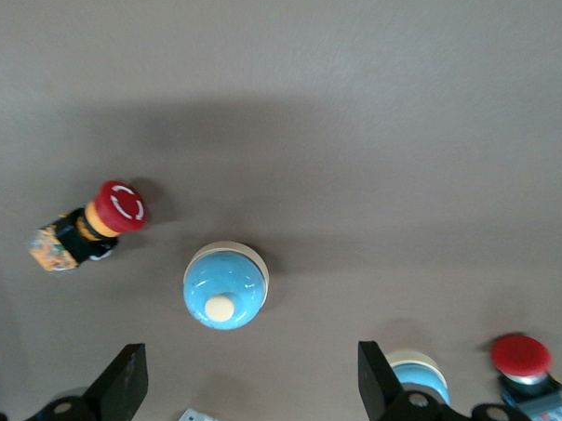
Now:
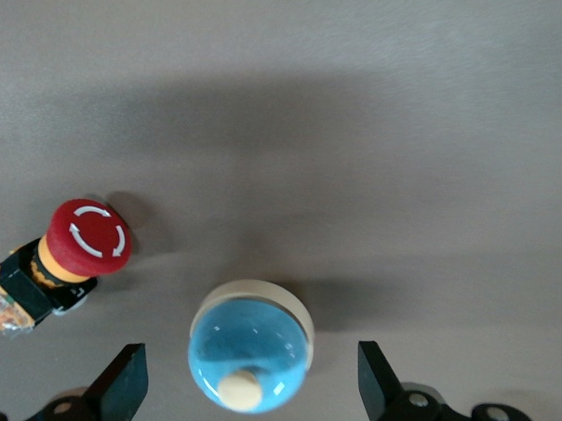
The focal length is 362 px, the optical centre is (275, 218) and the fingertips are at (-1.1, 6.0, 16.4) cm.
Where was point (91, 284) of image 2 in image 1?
[114, 243]
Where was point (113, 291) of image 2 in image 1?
[129, 248]
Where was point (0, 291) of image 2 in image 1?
[54, 242]
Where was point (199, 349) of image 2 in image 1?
[192, 283]
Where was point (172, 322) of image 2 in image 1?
[170, 272]
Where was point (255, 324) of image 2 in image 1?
[230, 267]
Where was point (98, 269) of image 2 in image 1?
[128, 226]
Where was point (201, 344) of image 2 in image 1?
[193, 279]
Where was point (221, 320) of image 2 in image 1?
[208, 264]
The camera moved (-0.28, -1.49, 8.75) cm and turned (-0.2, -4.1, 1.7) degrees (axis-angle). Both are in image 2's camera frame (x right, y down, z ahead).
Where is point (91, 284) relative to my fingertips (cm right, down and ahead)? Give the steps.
Match in image 1: (114, 243)
Lens distortion: small
Corrected for the turn = (114, 243) rotated by (0.2, 4.1, -1.7) degrees = (145, 245)
Disparity in x = 145 - 91 = 54 px
Pixels from centre = 145 - 275 = -130 px
Depth = (focal length * move right - pixels from centre * move ahead) / disparity = (362 * (-0.28) - (-130) * 8.75) / 54 = (-101.36 - (-1137.5)) / 54 = 1036.14 / 54 = 19.2 cm
Right of the camera = (x - centre x) * depth / focal length = (91 - 275) * 19.2 / 362 = -9.8 cm
Down from the camera = (y - centre y) * depth / focal length = (284 - 218) * 19.2 / 362 = 3.5 cm
Offset = (right, down, depth) - fingertips = (-9.8, 3.5, 19.2) - (-1.1, 6.0, 16.4) = (-8.7, -2.5, 2.8) cm
If I closed now, would that point be between the fingertips? no
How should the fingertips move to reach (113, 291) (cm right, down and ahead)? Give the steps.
Match in image 1: (129, 248)
Lens distortion: small
Corrected for the turn = (129, 248) rotated by (0.2, 4.1, -1.7) degrees = (159, 250)
Disparity in x = 159 - 113 = 46 px
Pixels from centre = 159 - 275 = -116 px
Depth = (focal length * move right - pixels from centre * move ahead) / disparity = (362 * (-0.28) - (-116) * 8.75) / 46 = (-101.36 - (-1015)) / 46 = 913.64 / 46 = 19.9 cm
Right of the camera = (x - centre x) * depth / focal length = (113 - 275) * 19.9 / 362 = -8.9 cm
Down from the camera = (y - centre y) * depth / focal length = (291 - 218) * 19.9 / 362 = 4.0 cm
Offset = (right, down, depth) - fingertips = (-8.9, 4.0, 19.9) - (-1.1, 6.0, 16.4) = (-7.8, -2.0, 3.5) cm
If I closed now, would that point be between the fingertips? no
